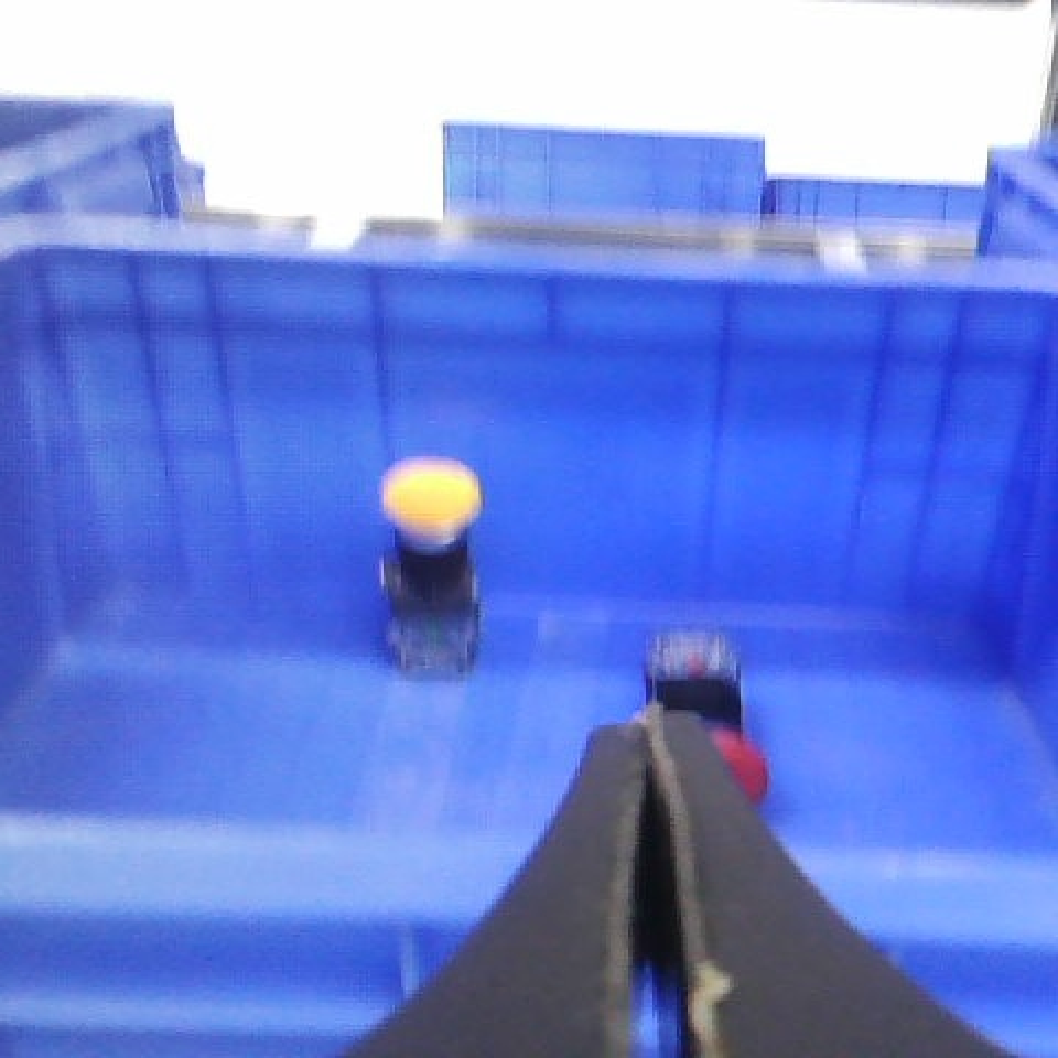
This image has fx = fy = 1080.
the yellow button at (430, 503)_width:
3.8 cm
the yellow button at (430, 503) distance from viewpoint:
41.7 cm
